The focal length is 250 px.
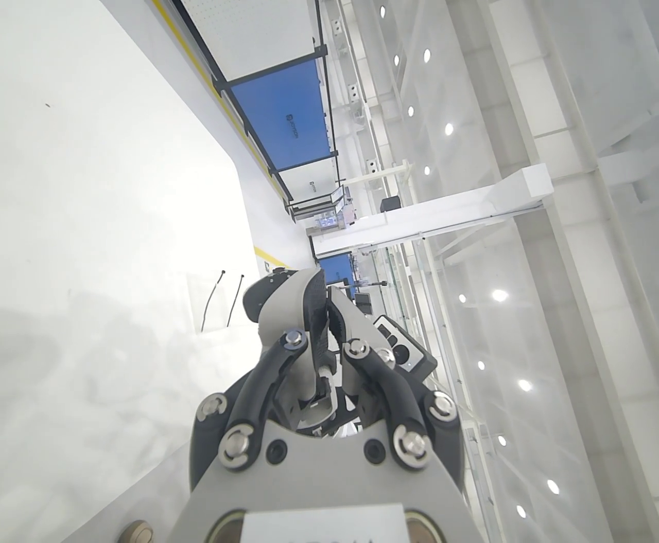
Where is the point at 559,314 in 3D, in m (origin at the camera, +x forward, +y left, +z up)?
(2.975, -3.043, -0.361)

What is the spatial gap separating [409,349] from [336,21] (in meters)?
7.563

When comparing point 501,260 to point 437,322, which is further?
point 437,322

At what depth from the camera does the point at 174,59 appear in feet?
4.378

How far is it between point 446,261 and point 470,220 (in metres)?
1.507

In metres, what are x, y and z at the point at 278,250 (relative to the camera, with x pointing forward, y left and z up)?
(2.718, 0.563, 0.424)

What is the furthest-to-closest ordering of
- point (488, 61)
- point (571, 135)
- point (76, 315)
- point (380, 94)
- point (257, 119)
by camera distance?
point (380, 94)
point (488, 61)
point (571, 135)
point (257, 119)
point (76, 315)

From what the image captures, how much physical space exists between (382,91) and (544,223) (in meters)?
4.619

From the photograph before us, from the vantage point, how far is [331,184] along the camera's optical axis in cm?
365.4

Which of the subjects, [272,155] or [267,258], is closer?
[267,258]

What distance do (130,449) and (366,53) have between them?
7502 millimetres

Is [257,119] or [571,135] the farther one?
[571,135]

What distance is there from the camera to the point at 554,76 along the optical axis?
252.4 cm

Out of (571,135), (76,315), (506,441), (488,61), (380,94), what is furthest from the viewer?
(380,94)

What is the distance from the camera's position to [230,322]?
0.432 metres

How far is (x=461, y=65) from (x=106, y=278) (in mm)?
5298

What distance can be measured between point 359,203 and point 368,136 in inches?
60.72

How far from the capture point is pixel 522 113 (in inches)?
106.69

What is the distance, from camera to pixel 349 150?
5305 mm

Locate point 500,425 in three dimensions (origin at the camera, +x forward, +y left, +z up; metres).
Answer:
(4.197, -3.192, -2.542)

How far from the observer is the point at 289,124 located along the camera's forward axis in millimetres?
2358

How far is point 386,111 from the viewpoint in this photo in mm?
5352

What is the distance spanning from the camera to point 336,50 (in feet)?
16.821
